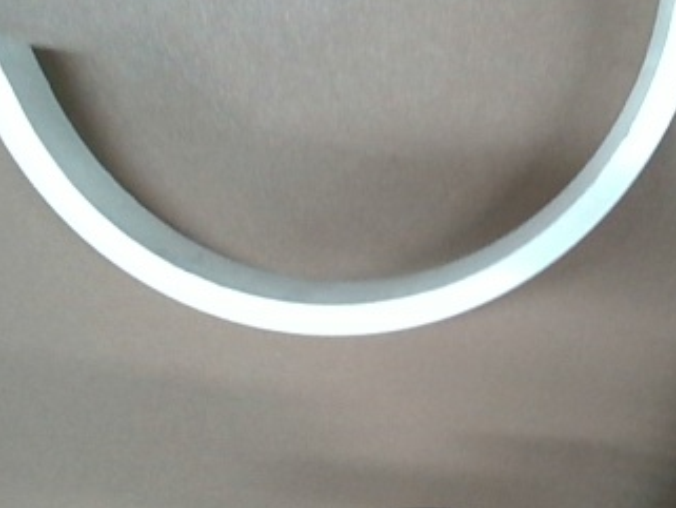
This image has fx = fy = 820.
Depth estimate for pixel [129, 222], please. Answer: 0.198 m or so.
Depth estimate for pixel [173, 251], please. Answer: 0.199 m or so.
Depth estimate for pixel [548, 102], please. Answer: 0.192 m or so.
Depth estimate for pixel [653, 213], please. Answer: 0.191 m or so.
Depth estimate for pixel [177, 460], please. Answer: 0.225 m or so.
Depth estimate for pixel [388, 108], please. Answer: 0.199 m or so.
